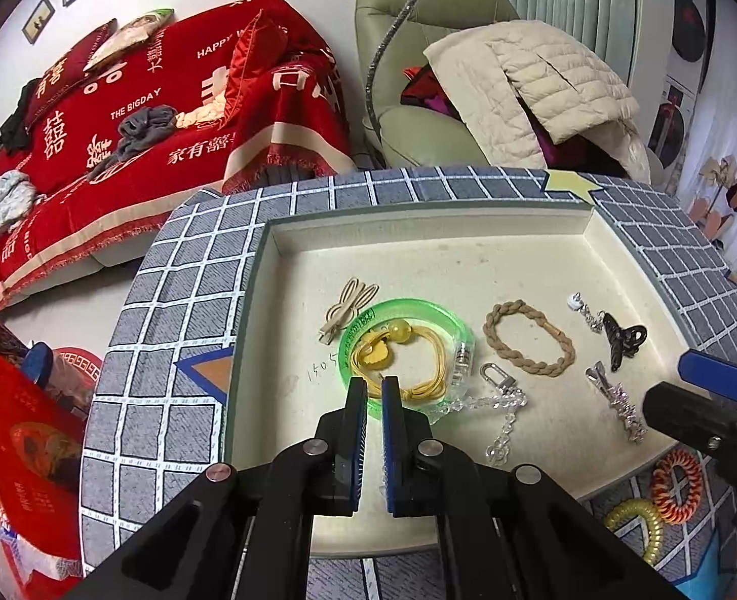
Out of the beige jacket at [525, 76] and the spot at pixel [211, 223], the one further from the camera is the beige jacket at [525, 76].
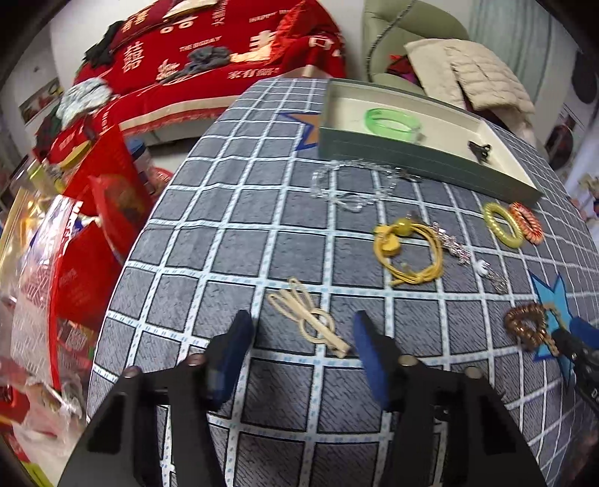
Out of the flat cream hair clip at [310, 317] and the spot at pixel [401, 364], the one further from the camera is the flat cream hair clip at [310, 317].
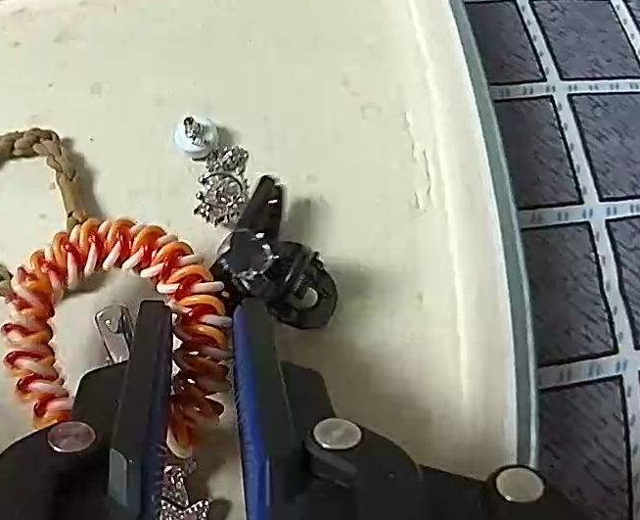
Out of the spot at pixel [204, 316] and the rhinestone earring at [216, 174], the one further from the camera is the rhinestone earring at [216, 174].
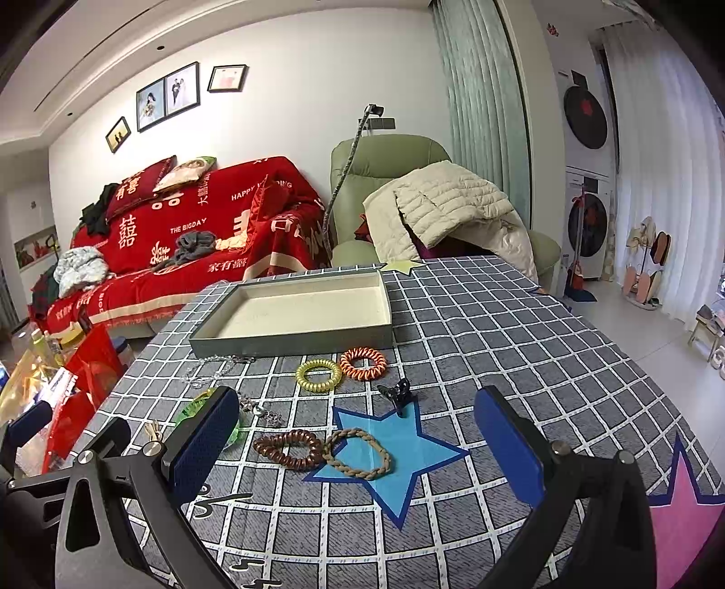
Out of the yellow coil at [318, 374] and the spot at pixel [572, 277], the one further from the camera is the spot at pixel [572, 277].
